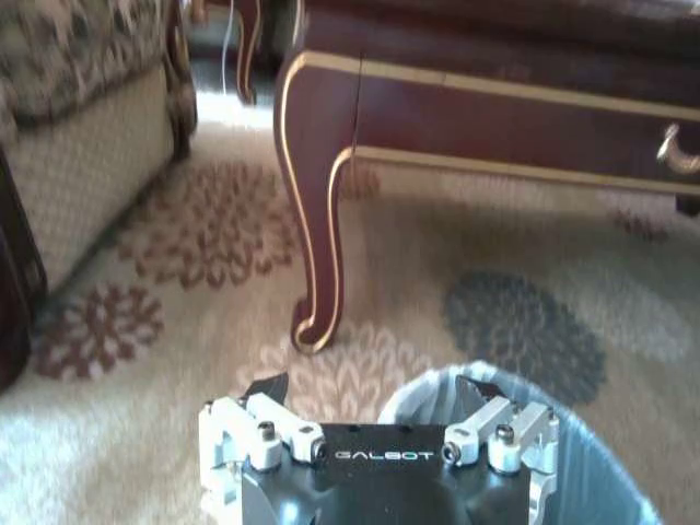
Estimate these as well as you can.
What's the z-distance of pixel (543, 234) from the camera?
111.8 cm
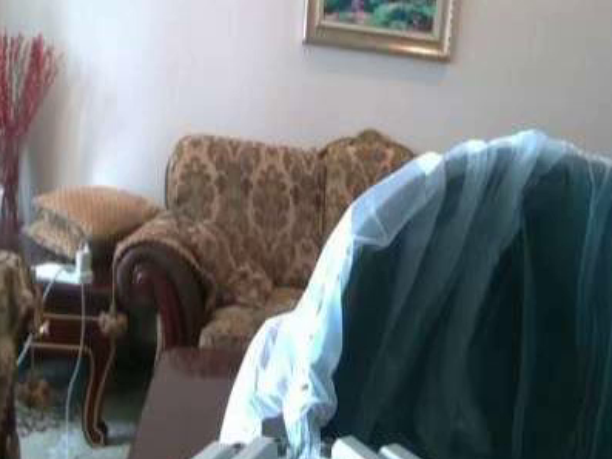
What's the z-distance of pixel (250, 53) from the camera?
262.8 cm
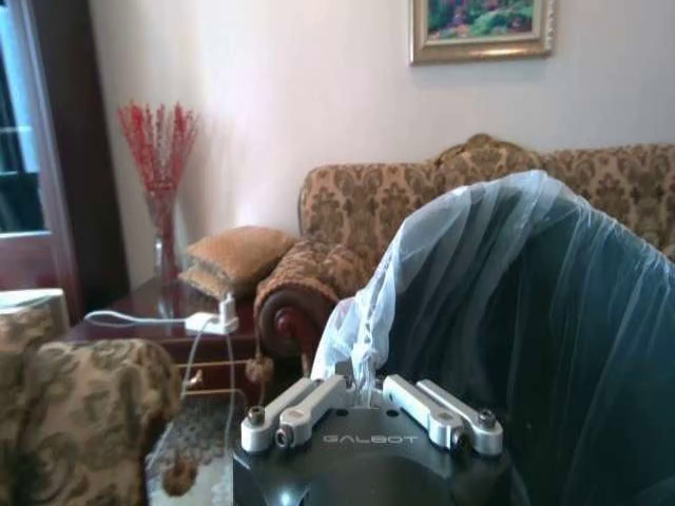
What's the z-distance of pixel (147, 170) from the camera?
180.0 cm
